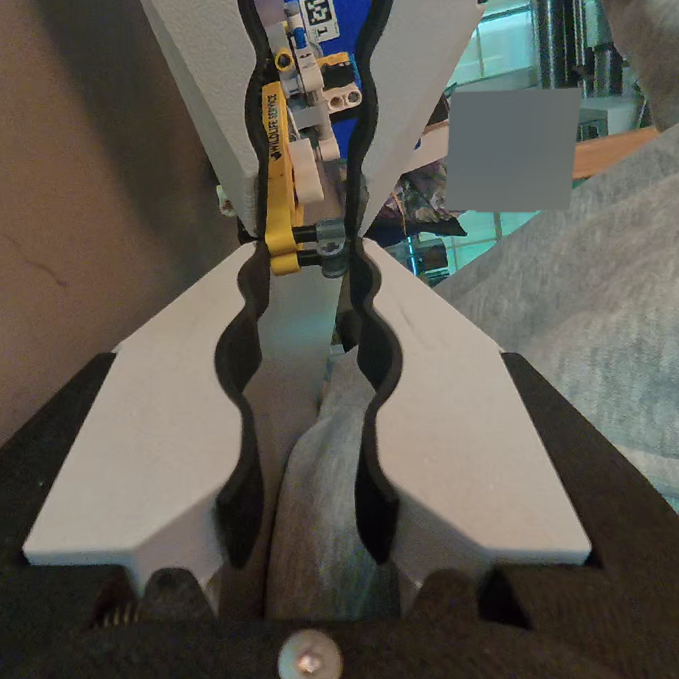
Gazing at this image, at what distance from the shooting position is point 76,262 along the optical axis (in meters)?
0.111

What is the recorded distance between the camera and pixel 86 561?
0.064 metres

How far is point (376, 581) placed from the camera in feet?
0.555

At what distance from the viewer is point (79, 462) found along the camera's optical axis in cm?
7.4

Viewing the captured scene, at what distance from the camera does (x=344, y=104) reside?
0.794ft

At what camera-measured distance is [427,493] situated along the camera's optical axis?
0.239 ft

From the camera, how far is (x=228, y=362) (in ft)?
0.309

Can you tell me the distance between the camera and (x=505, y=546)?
6.7 cm

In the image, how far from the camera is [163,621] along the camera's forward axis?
0.183 feet

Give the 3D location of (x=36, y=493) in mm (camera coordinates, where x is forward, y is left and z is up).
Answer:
(70, 40, -20)

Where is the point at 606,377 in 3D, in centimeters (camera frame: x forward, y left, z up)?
(11.8, -5.6, -0.7)
